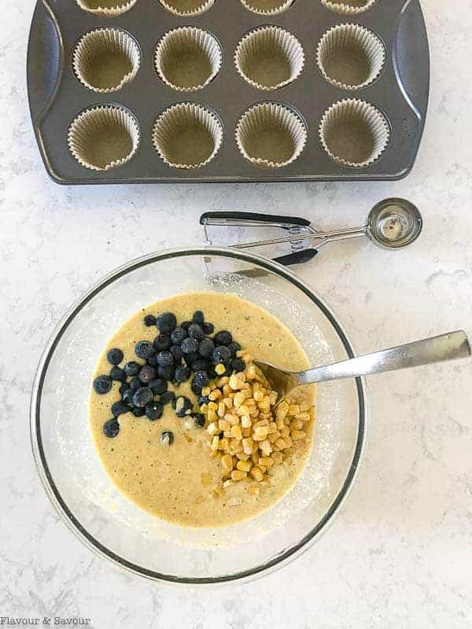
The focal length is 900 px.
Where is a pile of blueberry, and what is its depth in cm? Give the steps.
Position in the image: (169, 367)
Edge pixels: (103, 427), (229, 332)
Apparent size = √((229 - 103)² + (427 - 332)²) = 158 px
Physical size ≈ 13.8 cm
Distance from the camera = focal length × physical size / apparent size = 900 × 13.8 / 158 = 78.6 cm
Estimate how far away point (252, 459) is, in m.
0.780
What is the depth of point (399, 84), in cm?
84.3
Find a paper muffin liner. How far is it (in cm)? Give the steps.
Position in the image: (104, 137)
Edge pixels: (68, 146), (138, 128)
Apparent size = √((138 - 68)² + (146 - 128)²) = 72 px
Physical size ≈ 7.0 cm
Distance from the camera = focal length × physical size / apparent size = 900 × 7.0 / 72 = 87.5 cm
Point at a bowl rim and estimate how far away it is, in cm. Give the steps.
Position in the image: (56, 491)
Edge pixels: (72, 305), (311, 546)
Apparent size = √((311 - 72)² + (546 - 305)²) = 339 px
Physical size ≈ 29.1 cm
Distance from the camera = focal length × physical size / apparent size = 900 × 29.1 / 339 = 77.3 cm
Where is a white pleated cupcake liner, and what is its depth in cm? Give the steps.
Position in the image: (271, 122)
Edge pixels: (236, 130), (307, 133)
Apparent size = √((307 - 236)² + (133 - 130)²) = 71 px
Physical size ≈ 6.7 cm
Distance from the camera = focal length × physical size / apparent size = 900 × 6.7 / 71 = 84.9 cm
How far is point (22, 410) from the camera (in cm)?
83.4
